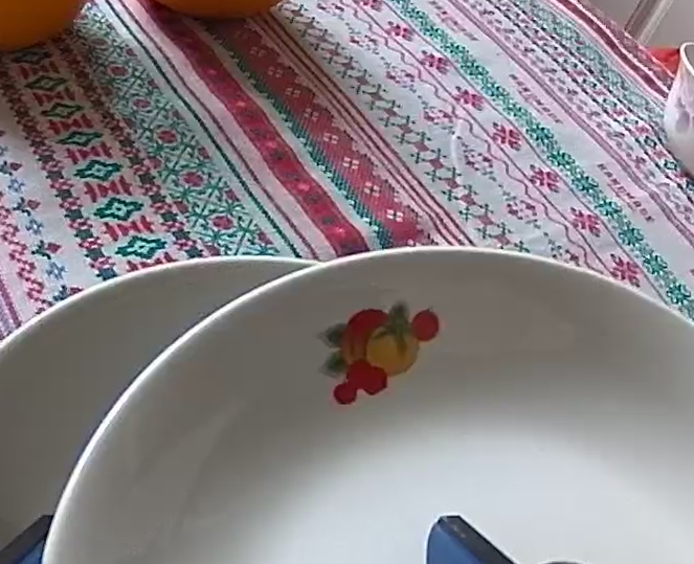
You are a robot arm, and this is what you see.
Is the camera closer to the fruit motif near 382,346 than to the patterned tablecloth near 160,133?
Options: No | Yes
Yes
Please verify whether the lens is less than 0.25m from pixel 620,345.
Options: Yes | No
Yes
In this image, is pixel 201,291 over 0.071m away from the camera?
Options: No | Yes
Yes
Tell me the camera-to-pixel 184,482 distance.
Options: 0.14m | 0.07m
0.14m
